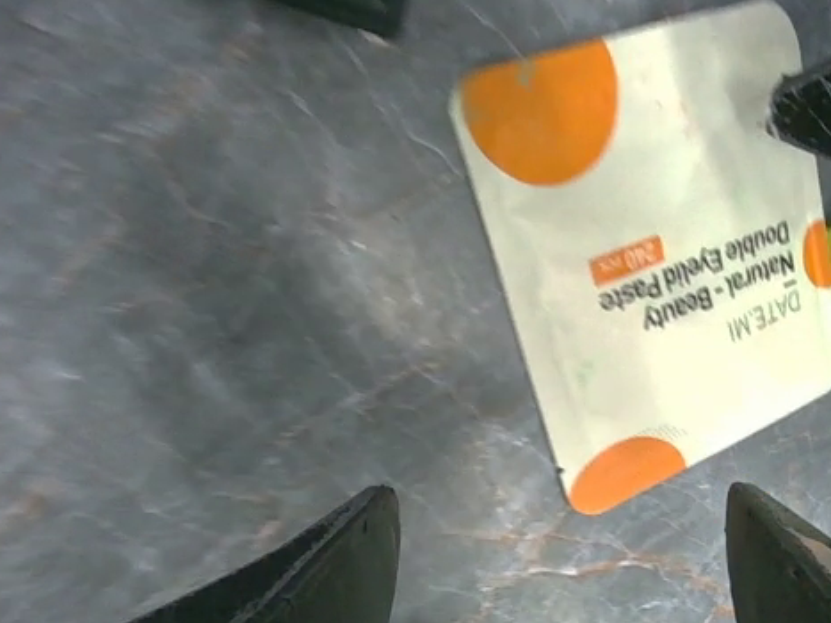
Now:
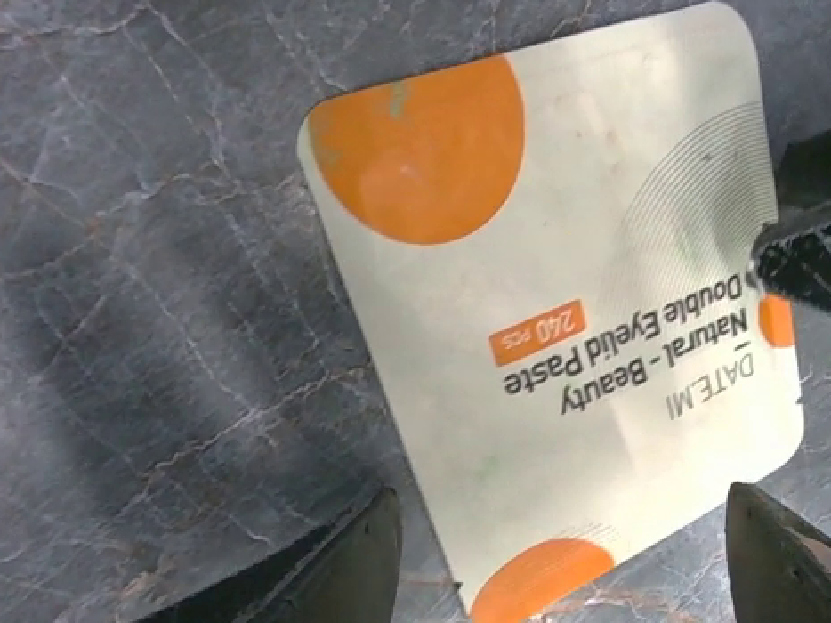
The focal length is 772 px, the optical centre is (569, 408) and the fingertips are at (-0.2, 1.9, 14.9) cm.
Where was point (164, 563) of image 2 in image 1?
[286, 513]
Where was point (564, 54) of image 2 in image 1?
[649, 40]
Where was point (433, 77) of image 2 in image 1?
[550, 54]
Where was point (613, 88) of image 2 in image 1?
[685, 67]
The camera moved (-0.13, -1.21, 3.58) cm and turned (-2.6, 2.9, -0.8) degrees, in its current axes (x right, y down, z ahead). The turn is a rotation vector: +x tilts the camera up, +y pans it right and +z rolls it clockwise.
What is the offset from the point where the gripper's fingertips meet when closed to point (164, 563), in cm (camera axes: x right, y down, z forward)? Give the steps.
Match in image 1: (286, 513)
Lens distortion: small
With the camera's turn undone = (286, 513) rotated by (2.6, -2.9, 0.8) degrees = (241, 475)
Disparity in y = 475 - 563 = -88 px
Pixels from centre = 475 - 408 = 67 px
Depth = (focal length * move down - pixels from centre * move ahead) / disparity = (772 * (-1.21) - 67 * 3.58) / (-88) = (-934.12 - 239.86) / (-88) = -1173.98 / (-88) = 13.3 cm
Right of the camera = (x - centre x) * depth / focal length = (164 - 569) * 13.3 / 772 = -7.0 cm
Down from the camera = (y - centre y) * depth / focal length = (563 - 408) * 13.3 / 772 = 2.7 cm
Offset = (right, down, depth) - fingertips = (-7.0, 2.7, 13.3) - (-0.2, 1.9, 14.9) = (-6.8, 0.8, -1.6) cm
Between the fingers? no
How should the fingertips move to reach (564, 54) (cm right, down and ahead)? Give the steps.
Match in image 1: (649, 40)
Lens distortion: too large to triangulate
Estimated depth: about 14.7 cm
Right of the camera = (x - centre x) * depth / focal length = (564 - 569) * 14.7 / 772 = -0.1 cm
Down from the camera = (y - centre y) * depth / focal length = (54 - 408) * 14.7 / 772 = -6.7 cm
Offset = (right, down, depth) - fingertips = (-0.1, -6.7, 14.7) - (-0.2, 1.9, 14.9) = (0.1, -8.6, -0.2) cm
Between the fingers? no
